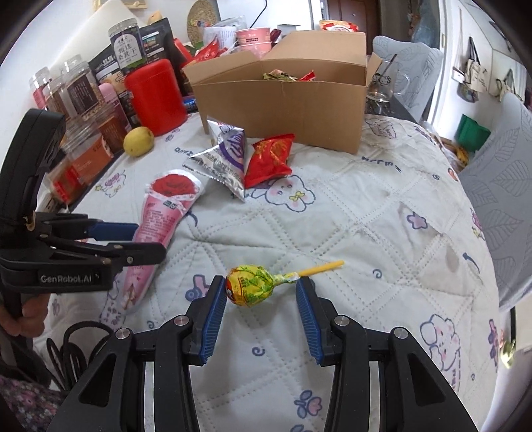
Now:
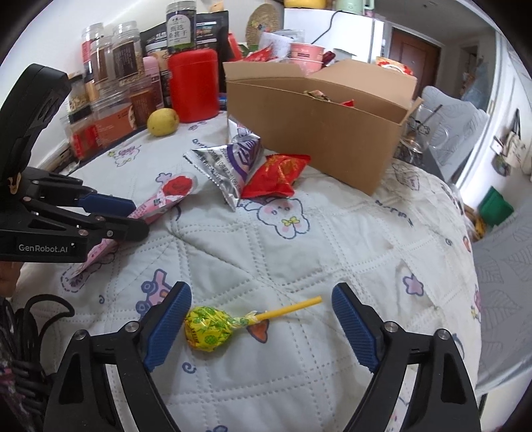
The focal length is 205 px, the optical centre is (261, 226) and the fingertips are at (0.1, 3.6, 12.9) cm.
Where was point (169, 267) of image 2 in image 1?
[204, 269]
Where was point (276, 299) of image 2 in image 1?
[313, 263]
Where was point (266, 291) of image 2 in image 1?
[301, 259]
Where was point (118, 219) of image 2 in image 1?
[133, 244]
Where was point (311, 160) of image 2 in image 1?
[295, 136]
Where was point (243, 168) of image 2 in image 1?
[239, 161]
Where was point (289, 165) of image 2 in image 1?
[278, 147]
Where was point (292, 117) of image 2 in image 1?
[266, 103]
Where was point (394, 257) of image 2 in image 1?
[394, 202]
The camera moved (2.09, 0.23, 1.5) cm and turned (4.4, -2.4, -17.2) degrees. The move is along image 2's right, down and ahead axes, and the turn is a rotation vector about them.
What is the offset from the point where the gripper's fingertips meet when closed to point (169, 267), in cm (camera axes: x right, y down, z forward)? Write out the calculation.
Match in image 1: (204, 269)
Lens distortion: too large to triangulate
Estimated depth ≈ 13.9 cm
Right of the camera ≈ -6.9 cm
Down from the camera ≈ 3.0 cm
Offset = (right, down, depth) − fingertips = (-6.9, 3.0, 13.9) − (0.1, 3.6, 12.9) = (-7.0, -0.6, 1.0) cm
Would closing now pinch that exact spot? no
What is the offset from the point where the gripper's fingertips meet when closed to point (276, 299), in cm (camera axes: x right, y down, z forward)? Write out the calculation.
Match in image 1: (313, 263)
Lens distortion: small
Without the rotation = (313, 263) rotated by (-4.4, 2.4, 17.2) degrees = (307, 295)
Disparity in x = 307 − 276 = 31 px
Pixels from centre = 307 − 261 = 46 px
Depth = (focal length × move right − pixels from centre × move ahead) / disparity = (205 × 2.09 − 46 × 1.5) / 31 = (428.45 − 69) / 31 = 359.45 / 31 = 11.6 cm
Right of the camera ≈ 0.9 cm
Down from the camera ≈ 4.3 cm
Offset = (right, down, depth) − fingertips = (0.9, 4.3, 11.6) − (0.1, 3.6, 12.9) = (0.8, 0.7, -1.3) cm
Would closing now pinch that exact spot? yes
